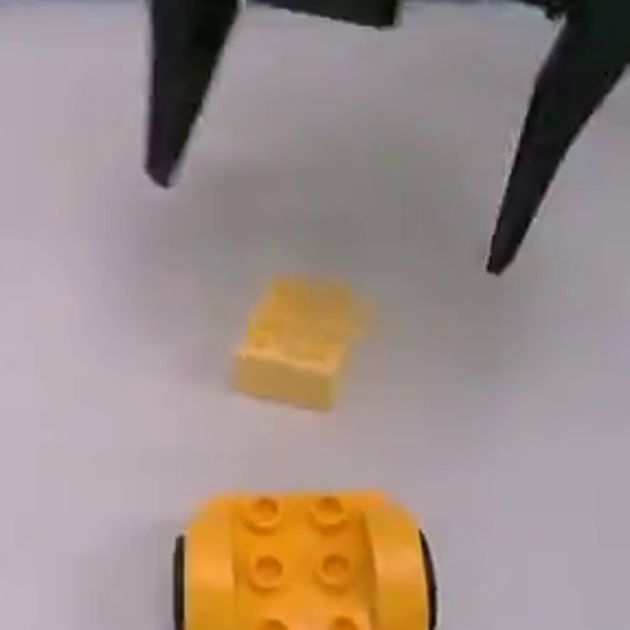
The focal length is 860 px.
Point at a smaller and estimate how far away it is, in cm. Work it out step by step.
Position in the image: (306, 325)
Endpoints: (275, 401), (325, 281)
Span in pixels = √((325 - 275)² + (401 - 281)²) = 130 px
Physical span ≈ 4.4 cm
Distance from the camera = focal length × physical span / span in pixels = 860 × 4.4 / 130 = 29.1 cm
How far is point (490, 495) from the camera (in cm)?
24.6
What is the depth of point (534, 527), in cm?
23.8
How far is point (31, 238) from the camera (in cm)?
32.9
